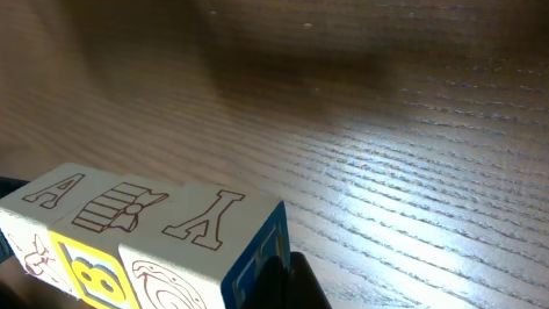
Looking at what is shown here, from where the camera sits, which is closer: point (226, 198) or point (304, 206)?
point (226, 198)

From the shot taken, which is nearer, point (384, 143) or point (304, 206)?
point (384, 143)

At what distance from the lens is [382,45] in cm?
14.3

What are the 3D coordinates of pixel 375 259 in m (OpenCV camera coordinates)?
(0.045, 0.047, 0.169)

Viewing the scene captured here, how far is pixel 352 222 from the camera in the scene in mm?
170

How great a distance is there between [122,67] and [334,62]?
13.5 cm

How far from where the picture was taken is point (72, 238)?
0.101 m

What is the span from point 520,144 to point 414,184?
3.9cm

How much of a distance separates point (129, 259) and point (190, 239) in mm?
16

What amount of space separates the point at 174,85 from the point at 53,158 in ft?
0.503

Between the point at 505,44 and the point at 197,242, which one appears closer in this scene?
the point at 197,242

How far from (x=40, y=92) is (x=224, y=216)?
25.0cm

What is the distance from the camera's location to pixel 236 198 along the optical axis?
105 millimetres

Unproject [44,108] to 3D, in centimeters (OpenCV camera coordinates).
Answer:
(-17.3, -3.5, 28.2)

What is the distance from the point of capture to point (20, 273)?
0.393 metres

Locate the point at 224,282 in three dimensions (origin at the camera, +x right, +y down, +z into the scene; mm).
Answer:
(-11, 28, 82)

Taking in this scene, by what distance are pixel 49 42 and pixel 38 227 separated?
19.8cm

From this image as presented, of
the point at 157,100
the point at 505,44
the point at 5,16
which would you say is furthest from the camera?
the point at 5,16

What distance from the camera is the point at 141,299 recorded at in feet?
0.324

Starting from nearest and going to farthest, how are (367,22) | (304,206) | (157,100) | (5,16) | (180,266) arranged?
(180,266) → (367,22) → (304,206) → (157,100) → (5,16)

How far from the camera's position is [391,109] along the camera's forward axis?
0.148 meters

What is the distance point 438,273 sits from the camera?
156mm

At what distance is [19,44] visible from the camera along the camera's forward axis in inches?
10.90
